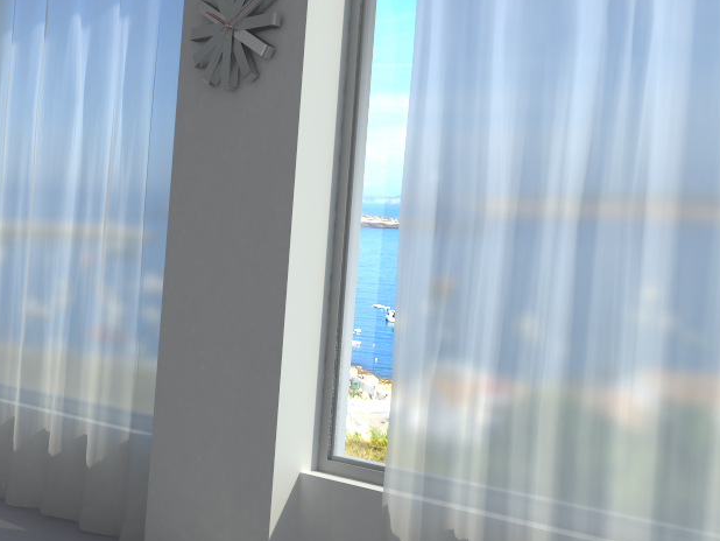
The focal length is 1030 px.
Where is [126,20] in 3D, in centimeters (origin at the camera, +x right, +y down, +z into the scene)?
(-111, -118, 483)

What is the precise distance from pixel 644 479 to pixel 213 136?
2.22 meters

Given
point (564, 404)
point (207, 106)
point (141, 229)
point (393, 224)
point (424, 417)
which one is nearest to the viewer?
point (564, 404)

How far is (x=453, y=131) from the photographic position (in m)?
3.61

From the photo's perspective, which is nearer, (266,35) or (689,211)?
(689,211)

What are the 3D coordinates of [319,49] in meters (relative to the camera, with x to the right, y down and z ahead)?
(-0.16, -0.87, 4.07)

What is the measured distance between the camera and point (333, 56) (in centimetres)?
413

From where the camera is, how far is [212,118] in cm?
432

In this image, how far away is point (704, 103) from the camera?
10.1 feet

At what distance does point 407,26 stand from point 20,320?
2678mm

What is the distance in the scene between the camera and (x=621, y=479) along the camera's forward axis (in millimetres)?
3162

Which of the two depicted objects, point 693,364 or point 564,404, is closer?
point 693,364

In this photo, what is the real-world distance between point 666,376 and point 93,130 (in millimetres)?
3085

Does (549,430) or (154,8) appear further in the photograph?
(154,8)

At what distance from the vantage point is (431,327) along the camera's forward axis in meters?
3.59

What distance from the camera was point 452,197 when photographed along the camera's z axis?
3.60 meters

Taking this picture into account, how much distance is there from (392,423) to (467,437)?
0.35 metres

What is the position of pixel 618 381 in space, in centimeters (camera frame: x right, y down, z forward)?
(78, 34, 321)

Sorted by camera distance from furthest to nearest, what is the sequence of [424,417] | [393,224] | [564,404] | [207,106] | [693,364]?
[207,106] > [393,224] > [424,417] > [564,404] > [693,364]

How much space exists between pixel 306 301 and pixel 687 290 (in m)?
1.53

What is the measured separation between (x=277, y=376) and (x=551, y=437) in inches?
45.8

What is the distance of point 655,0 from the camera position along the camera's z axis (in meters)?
3.23

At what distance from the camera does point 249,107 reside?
13.7ft
